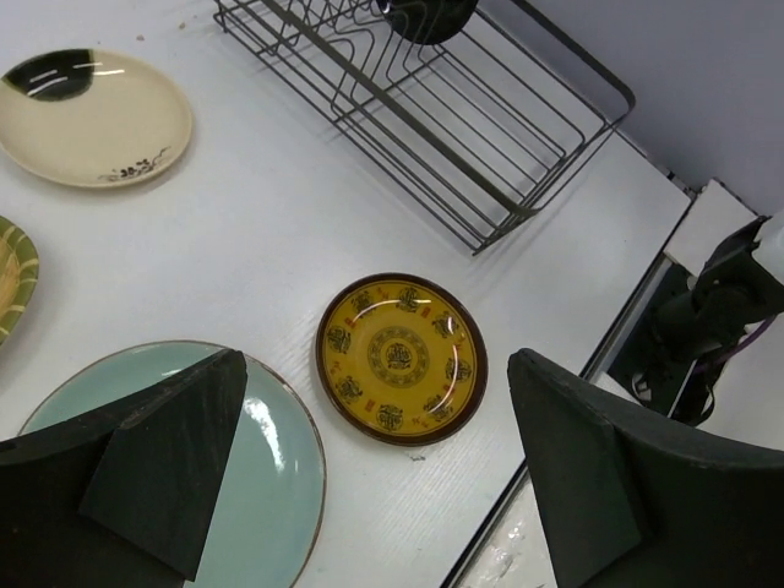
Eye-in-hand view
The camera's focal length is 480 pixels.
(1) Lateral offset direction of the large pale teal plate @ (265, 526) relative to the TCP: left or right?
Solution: Left.
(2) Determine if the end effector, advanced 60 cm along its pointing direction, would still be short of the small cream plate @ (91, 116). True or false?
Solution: False.
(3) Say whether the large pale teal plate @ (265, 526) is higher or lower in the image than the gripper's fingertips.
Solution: Lower.
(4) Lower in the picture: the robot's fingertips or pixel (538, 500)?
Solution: Pixel (538, 500).
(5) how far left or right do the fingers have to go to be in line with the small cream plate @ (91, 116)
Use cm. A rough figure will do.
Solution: 26 cm left.
